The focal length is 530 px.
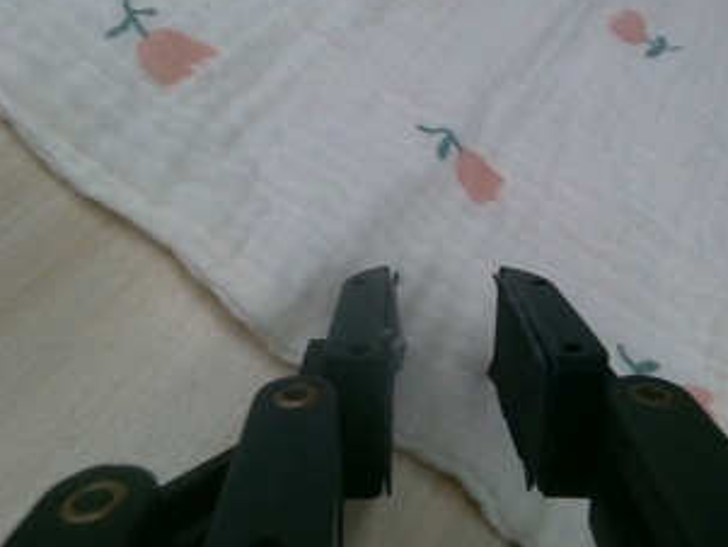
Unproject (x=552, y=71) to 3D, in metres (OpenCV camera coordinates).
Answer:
(0.059, -0.063, 0.159)

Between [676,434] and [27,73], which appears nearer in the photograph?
[676,434]

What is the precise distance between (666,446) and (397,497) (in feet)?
0.189

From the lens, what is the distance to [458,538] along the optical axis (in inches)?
3.93

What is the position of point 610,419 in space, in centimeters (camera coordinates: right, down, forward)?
(3.2, 1.9, 6.6)

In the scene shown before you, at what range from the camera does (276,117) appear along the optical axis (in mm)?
131

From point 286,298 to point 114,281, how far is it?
34 mm

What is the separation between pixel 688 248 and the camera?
0.470 ft

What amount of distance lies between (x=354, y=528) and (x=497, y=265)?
0.067m

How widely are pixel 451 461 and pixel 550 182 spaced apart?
0.261 feet

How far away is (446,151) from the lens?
5.41 inches

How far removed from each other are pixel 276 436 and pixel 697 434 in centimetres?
4.9

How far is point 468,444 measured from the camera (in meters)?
0.108

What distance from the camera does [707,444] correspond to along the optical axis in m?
0.057

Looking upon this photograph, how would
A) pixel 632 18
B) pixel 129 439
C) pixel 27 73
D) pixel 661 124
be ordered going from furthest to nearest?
pixel 632 18 → pixel 661 124 → pixel 27 73 → pixel 129 439

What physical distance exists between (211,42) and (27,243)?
67 millimetres

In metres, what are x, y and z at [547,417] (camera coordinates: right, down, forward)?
(0.025, 0.020, 0.071)

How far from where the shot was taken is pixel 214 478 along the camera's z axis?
0.064 meters

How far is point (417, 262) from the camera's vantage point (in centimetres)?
12.2

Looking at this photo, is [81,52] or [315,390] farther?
[81,52]

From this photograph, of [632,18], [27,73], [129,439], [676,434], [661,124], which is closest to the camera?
[676,434]

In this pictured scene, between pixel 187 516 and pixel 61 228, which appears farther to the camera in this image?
pixel 61 228

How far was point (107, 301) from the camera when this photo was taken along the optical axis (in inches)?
4.12
